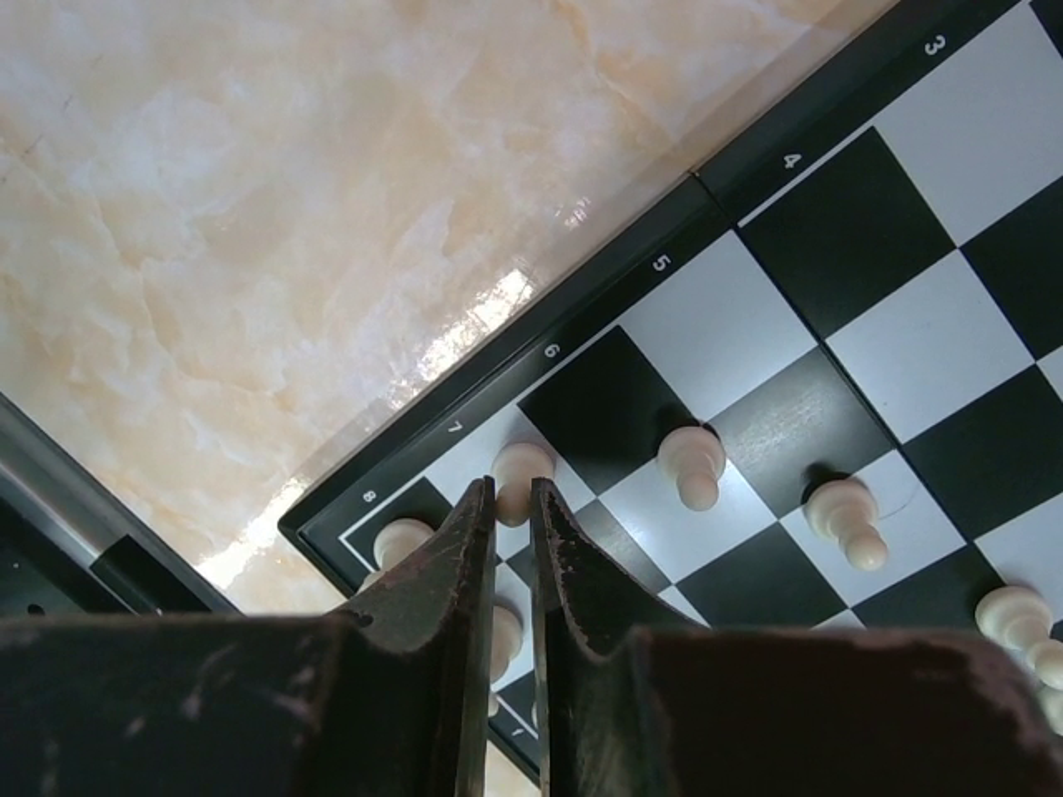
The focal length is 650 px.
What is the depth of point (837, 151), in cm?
13.2
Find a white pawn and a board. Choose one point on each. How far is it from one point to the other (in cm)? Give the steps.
White pawn: at (839, 510), depth ~ 14.8 cm
Board: at (836, 299), depth ~ 14.1 cm
Gap in the image plane ~ 4.7 cm
Depth gap = 14.8 - 14.1 = 0.7 cm
Distance = sqrt(gap in the image plane**2 + depth gap**2) = sqrt(4.7**2 + 0.7**2) = 4.8 cm
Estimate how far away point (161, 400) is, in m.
0.190
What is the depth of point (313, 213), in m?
0.166
